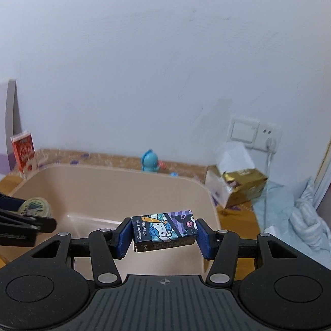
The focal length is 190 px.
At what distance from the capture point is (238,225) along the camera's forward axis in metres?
0.373

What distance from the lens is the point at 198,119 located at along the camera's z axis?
1.736 feet

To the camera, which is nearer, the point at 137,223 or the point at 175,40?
the point at 137,223

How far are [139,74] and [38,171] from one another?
14.43 inches

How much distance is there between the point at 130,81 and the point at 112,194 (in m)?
0.340

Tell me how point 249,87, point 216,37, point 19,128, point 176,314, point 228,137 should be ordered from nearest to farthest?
point 176,314
point 216,37
point 249,87
point 228,137
point 19,128

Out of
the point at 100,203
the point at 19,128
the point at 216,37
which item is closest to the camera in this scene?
the point at 100,203

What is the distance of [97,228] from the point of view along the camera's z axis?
0.331 meters

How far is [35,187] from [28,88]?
50.0 centimetres

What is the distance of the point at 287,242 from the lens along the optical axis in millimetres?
386

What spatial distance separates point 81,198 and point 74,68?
420 millimetres

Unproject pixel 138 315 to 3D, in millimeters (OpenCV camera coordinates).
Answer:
(-7, 39, 38)

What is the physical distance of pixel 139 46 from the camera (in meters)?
0.449

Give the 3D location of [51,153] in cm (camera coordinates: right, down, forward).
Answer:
(-40.3, -4.8, 59.1)

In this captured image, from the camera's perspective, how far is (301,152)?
52.0 cm

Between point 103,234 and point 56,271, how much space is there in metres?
0.042

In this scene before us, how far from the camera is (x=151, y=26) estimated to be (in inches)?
16.41

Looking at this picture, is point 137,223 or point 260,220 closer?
point 137,223

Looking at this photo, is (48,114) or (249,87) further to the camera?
(48,114)

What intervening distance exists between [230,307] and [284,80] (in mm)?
583

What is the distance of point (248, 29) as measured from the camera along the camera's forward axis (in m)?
0.382

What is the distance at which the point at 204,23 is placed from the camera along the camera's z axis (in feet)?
1.299

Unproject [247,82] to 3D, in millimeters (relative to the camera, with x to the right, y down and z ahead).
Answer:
(224, -232, 458)
